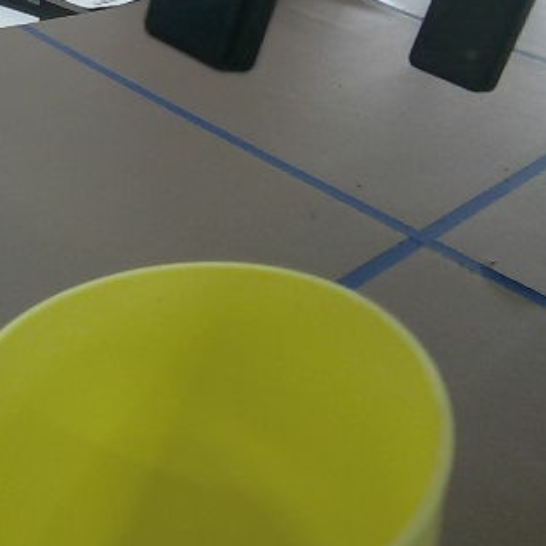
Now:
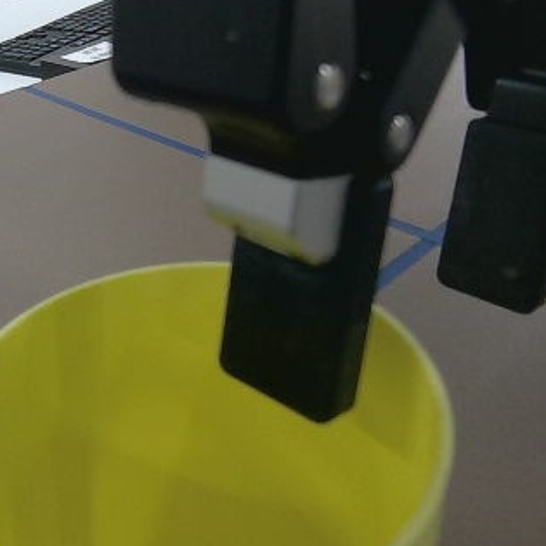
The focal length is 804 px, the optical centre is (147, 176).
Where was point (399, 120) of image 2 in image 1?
moved
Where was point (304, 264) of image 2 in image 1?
moved
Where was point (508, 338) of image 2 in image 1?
[484, 352]
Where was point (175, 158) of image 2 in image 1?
[169, 121]
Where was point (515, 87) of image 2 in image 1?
moved
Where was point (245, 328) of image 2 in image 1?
moved
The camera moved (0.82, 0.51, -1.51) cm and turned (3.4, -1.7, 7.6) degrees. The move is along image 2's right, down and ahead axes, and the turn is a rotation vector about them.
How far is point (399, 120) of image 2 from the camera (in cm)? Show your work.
Same point in image 1: it moved, so can't triangulate
Estimated depth ~ 10.9 cm
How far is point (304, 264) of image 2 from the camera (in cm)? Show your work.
Same point in image 1: it moved, so can't triangulate
Estimated depth ~ 12.0 cm
